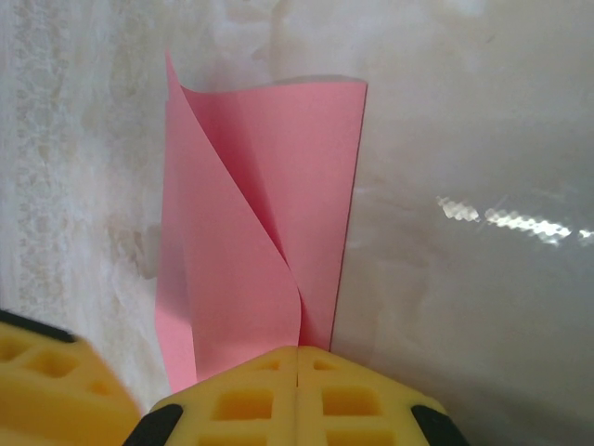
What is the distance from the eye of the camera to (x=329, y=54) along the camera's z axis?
3.39 inches

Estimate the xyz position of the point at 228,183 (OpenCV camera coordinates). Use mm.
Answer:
(-21, -13, 111)

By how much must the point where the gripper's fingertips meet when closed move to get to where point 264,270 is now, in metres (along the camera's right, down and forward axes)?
(-0.010, -0.023, 0.010)

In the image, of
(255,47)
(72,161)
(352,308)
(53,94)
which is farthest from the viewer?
(53,94)

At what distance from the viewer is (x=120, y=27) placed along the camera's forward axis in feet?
0.575

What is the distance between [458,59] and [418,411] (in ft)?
0.204

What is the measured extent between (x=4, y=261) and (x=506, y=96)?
60.6cm

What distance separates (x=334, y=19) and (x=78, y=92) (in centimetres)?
20.7

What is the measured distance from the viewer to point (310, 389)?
0.068m

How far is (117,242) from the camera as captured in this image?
18.9 centimetres

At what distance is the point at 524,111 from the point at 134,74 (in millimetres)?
163

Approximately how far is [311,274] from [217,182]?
0.043 meters

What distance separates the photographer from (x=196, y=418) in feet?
0.194

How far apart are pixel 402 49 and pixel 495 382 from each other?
6.5cm

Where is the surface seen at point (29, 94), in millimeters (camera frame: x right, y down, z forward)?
(-247, -122, 332)

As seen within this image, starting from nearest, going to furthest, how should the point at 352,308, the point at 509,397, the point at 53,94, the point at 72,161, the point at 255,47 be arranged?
the point at 509,397
the point at 352,308
the point at 255,47
the point at 72,161
the point at 53,94

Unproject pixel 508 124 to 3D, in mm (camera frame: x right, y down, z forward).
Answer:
(35, -17, 61)

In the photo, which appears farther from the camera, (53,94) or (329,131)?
(53,94)

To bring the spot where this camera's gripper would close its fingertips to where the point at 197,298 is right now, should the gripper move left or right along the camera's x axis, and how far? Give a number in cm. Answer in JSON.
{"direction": "left", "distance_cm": 3.5}

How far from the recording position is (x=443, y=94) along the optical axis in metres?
0.068

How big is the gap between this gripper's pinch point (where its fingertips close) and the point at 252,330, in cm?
2.1

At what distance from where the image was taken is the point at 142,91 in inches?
6.30

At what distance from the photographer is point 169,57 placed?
0.136 meters

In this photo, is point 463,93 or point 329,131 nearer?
point 463,93

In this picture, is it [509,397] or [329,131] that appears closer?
[509,397]

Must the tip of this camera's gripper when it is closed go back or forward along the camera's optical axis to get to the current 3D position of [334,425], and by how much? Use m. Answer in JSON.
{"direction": "back", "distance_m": 0.036}

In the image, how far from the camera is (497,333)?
0.207 feet
